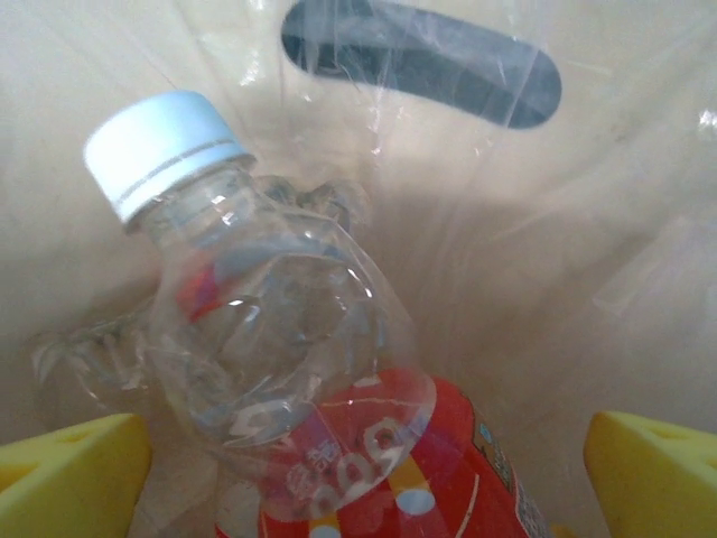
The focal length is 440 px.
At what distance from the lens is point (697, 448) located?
0.072 m

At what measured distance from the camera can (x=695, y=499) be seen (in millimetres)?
65

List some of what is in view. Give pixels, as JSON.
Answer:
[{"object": "crumpled clear bottle", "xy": [269, 324]}, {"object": "handle cut-out", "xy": [420, 62]}]

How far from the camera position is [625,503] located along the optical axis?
81 mm

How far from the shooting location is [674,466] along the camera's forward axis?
0.224ft

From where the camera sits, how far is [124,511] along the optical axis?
8.6 cm

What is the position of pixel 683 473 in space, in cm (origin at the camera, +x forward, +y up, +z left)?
(6.7, -3.1, -5.0)

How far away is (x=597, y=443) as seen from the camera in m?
0.091

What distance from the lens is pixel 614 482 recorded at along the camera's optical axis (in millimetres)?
85

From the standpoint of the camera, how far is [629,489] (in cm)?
8.0

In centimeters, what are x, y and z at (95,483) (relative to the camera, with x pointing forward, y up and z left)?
(7.6, -3.7, 4.6)
